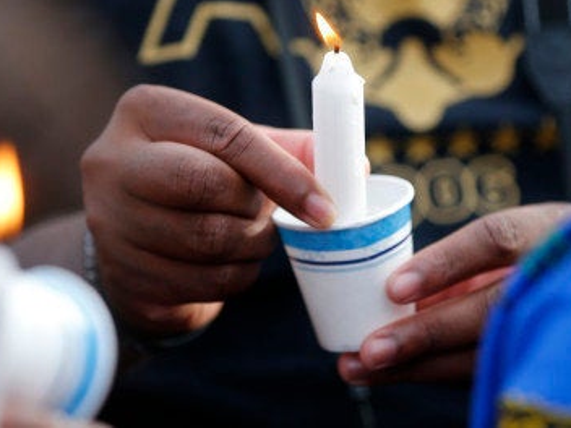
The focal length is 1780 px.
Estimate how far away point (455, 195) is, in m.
0.987
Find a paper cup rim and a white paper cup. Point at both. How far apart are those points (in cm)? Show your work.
Paper cup rim: pixel (370, 211), depth ≈ 77.7 cm
White paper cup: pixel (352, 265), depth ≈ 73.9 cm
Gap in the image plane ≈ 2.3 cm
Depth gap = 77.7 − 73.9 = 3.8 cm
Distance = √(gap in the image plane² + depth gap²) = √(2.3² + 3.8²) = 4.4 cm
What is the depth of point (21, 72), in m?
1.020
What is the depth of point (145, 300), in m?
0.858
